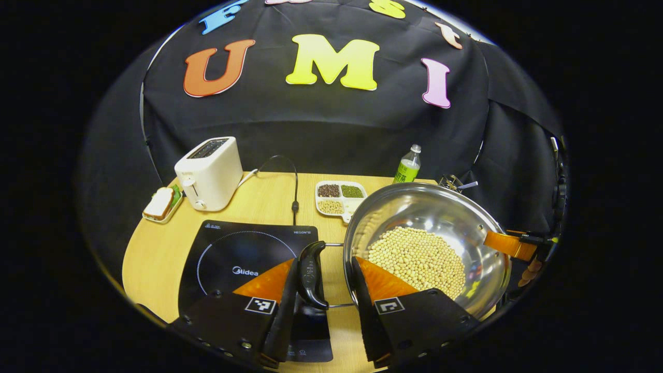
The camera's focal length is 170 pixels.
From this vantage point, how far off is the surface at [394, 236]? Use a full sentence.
The surface at [394, 236] has a depth from the camera of 0.224 meters.
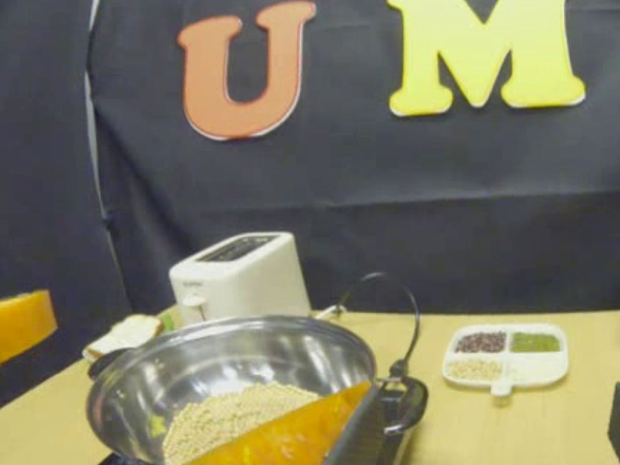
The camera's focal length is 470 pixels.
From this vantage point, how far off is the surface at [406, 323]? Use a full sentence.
The surface at [406, 323] has a depth from the camera of 0.716 meters.
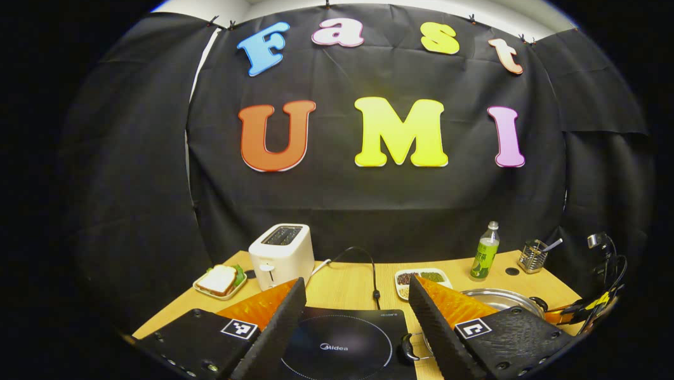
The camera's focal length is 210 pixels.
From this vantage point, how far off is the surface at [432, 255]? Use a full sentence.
The surface at [432, 255] has a depth from the camera of 0.703 meters.
